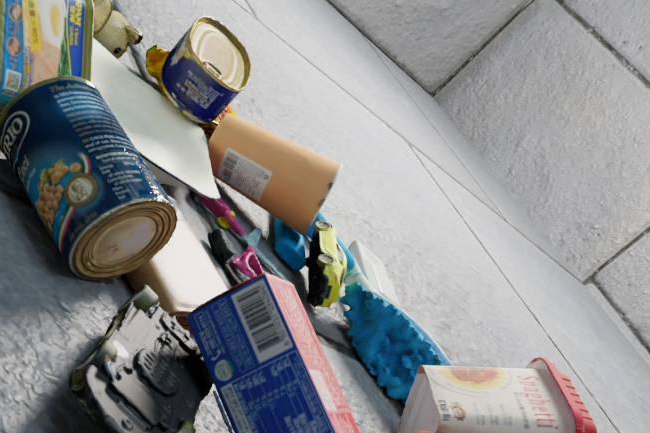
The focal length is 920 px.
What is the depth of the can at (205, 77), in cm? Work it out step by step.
Edges: (236, 36), (175, 106)
Physical span across the view ≈ 8.9 cm
Span in pixels = √((236 - 175)² + (106 - 36)²) = 93 px
Depth = focal length × physical span / span in pixels = 920 × 8.9 / 93 = 88.0 cm
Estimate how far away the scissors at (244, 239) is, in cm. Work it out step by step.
Edges: (195, 198), (304, 284)
Physical span across the view ≈ 12.3 cm
Span in pixels = √((304 - 195)² + (284 - 198)²) = 139 px
Depth = focal length × physical span / span in pixels = 920 × 12.3 / 139 = 81.4 cm
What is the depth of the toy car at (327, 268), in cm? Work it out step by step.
Edges: (326, 221), (326, 308)
Physical span across the view ≈ 8.1 cm
Span in pixels = 308 - 221 = 87 px
Depth = focal length × physical span / span in pixels = 920 × 8.1 / 87 = 85.7 cm
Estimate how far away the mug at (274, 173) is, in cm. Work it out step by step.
Edges: (207, 139), (326, 198)
Physical span across the view ≈ 12.7 cm
Span in pixels = √((326 - 207)² + (198 - 139)²) = 133 px
Depth = focal length × physical span / span in pixels = 920 × 12.7 / 133 = 87.8 cm
